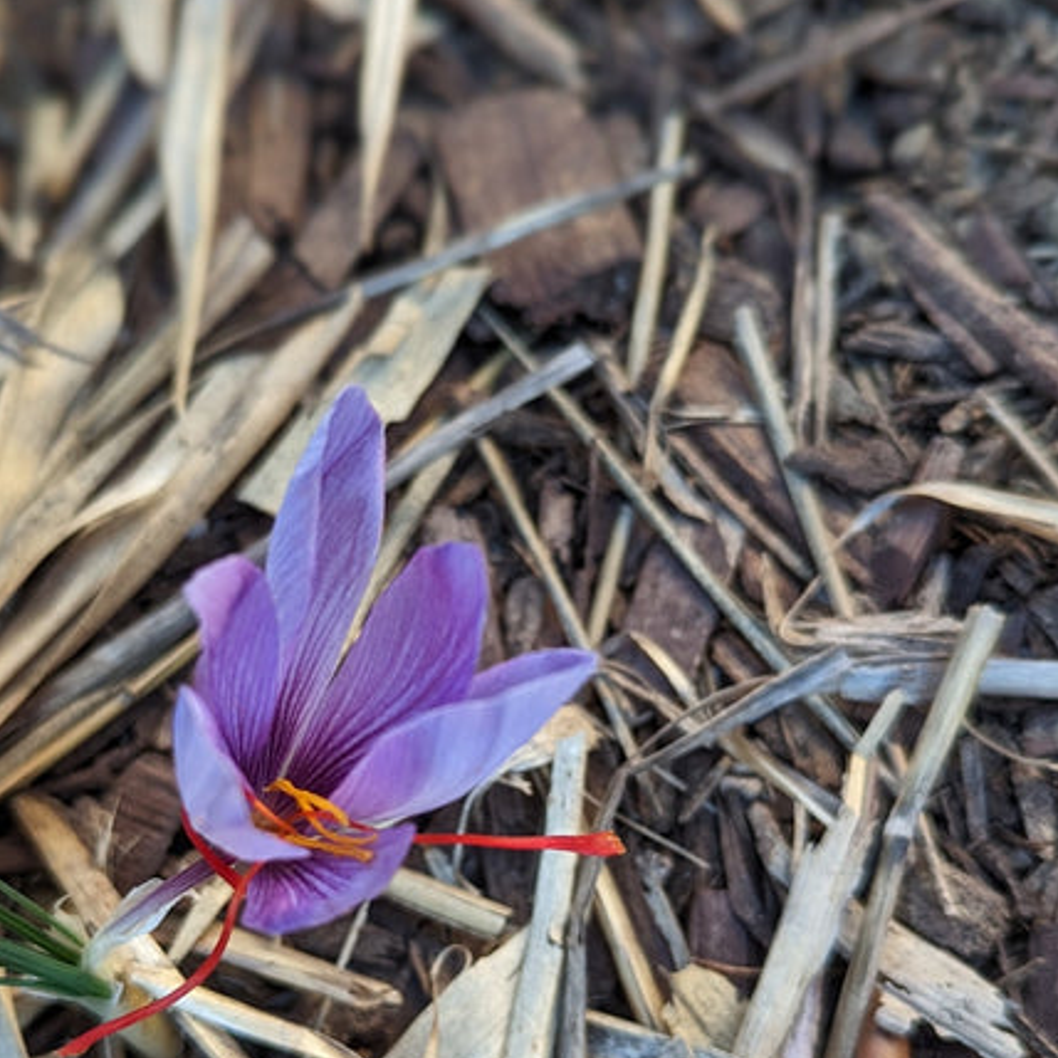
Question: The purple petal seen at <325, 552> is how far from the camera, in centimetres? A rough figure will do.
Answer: 28 centimetres from the camera.

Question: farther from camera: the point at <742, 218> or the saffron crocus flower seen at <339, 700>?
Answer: The point at <742, 218> is the more distant one.

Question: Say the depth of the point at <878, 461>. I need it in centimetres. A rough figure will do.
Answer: Somewhere near 34 centimetres.

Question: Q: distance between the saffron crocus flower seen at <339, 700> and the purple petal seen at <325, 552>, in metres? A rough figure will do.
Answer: About 0.02 metres.

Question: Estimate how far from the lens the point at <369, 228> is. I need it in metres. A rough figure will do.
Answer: It's roughly 0.38 metres from the lens.

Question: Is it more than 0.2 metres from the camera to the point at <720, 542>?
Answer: yep

